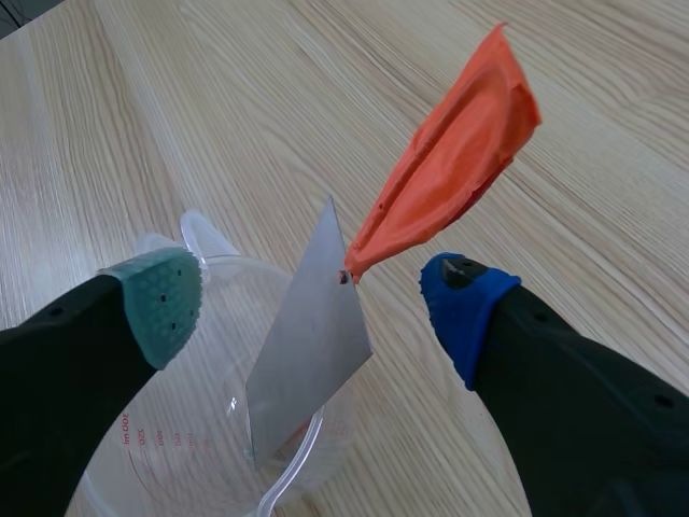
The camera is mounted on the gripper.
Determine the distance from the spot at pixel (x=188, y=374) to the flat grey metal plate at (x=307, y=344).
0.147 m.

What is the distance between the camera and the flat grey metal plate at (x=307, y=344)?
0.126 m.

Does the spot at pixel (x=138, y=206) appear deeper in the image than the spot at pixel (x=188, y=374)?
Yes.

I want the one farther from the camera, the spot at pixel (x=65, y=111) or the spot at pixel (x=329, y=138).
The spot at pixel (x=65, y=111).

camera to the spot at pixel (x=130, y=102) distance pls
0.374 m.

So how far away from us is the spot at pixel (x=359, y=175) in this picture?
0.275 m.

